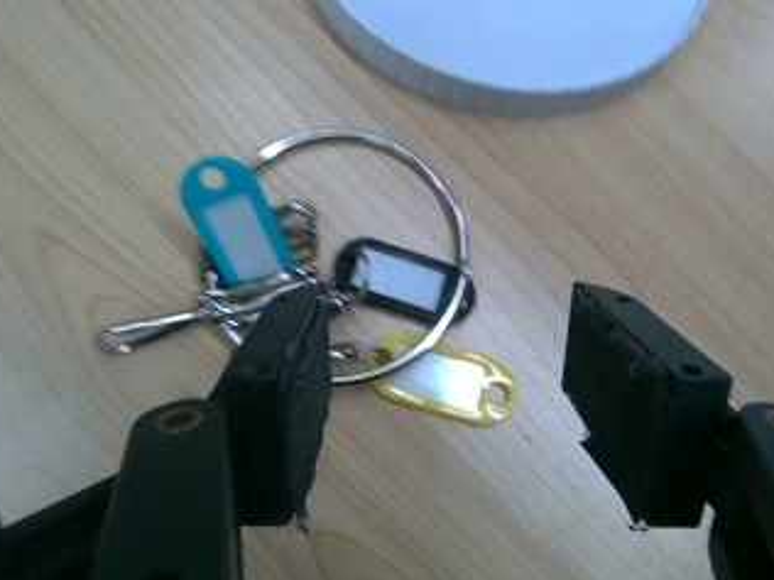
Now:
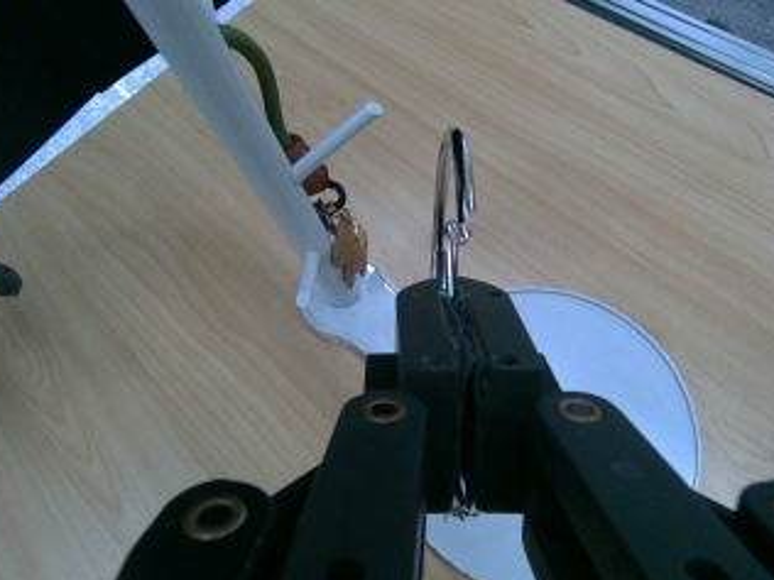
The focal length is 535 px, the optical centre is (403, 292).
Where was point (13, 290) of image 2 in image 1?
out of view
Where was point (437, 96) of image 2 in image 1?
out of view
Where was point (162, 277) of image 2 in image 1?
out of view
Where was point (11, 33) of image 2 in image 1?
out of view
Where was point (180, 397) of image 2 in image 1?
out of view
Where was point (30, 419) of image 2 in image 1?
out of view
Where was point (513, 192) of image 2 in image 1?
out of view
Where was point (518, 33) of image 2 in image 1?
out of view
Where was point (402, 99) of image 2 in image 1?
out of view
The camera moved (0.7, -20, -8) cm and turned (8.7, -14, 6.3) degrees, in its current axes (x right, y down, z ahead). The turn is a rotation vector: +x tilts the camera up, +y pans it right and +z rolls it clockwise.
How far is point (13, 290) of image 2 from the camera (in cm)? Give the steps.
Match in image 1: out of view, so can't triangulate
Depth by eye ≈ 33.1 cm
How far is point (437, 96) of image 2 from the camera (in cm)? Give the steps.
Match in image 1: out of view, so can't triangulate
Depth by eye ≈ 42.1 cm
